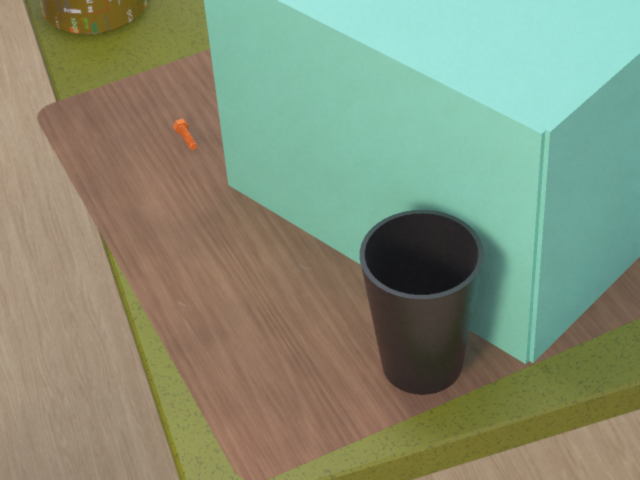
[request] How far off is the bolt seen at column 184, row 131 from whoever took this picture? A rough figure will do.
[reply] Depth: 1104 mm.
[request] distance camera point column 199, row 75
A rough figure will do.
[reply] Maybe 1160 mm.
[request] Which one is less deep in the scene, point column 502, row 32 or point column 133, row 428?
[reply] That would be point column 502, row 32.
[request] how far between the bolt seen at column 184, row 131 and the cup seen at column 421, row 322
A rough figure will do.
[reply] 310 mm or so.
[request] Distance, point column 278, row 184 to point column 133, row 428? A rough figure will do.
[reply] About 1130 mm, straight-line.
